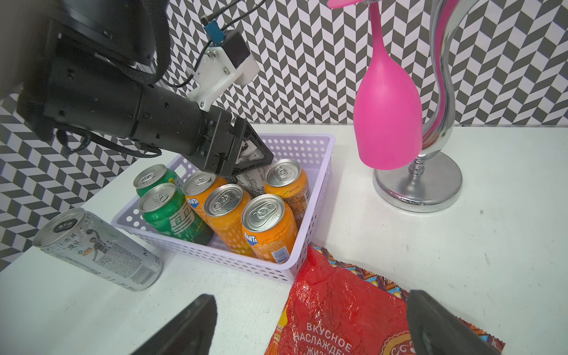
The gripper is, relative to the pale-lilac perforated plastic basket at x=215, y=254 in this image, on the right.
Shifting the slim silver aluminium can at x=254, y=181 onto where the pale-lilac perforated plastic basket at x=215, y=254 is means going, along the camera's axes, 49 mm to the left, 95 mm down and 31 mm back.
